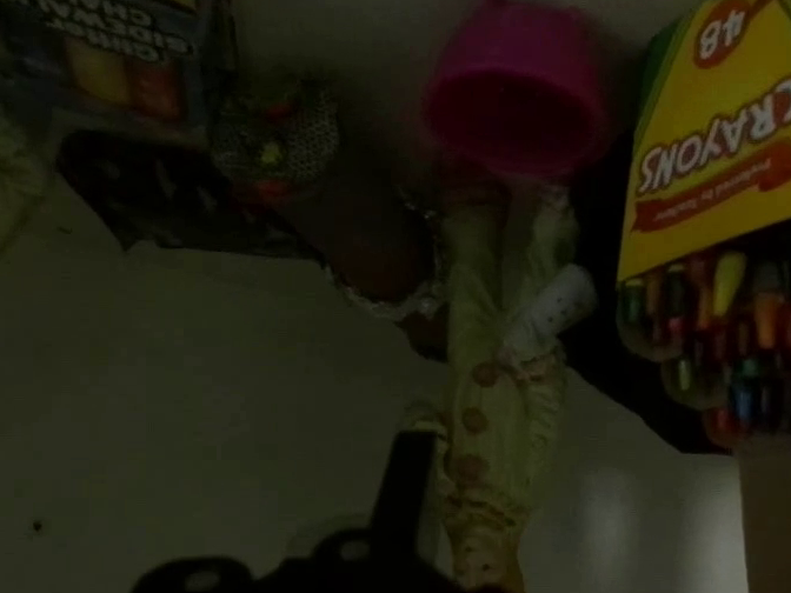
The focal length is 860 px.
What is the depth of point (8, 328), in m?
0.50
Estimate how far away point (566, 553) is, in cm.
57.0
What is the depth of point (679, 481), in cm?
60.8
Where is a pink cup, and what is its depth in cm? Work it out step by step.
Pixel: (517, 115)
Edge pixels: (504, 174), (540, 4)
Size in pixels = √((540 - 504)² + (174 - 4)²) = 174 px
Real size ≈ 6.0 cm
Depth = focal length × real size / size in pixels = 860 × 6.0 / 174 = 29.7 cm
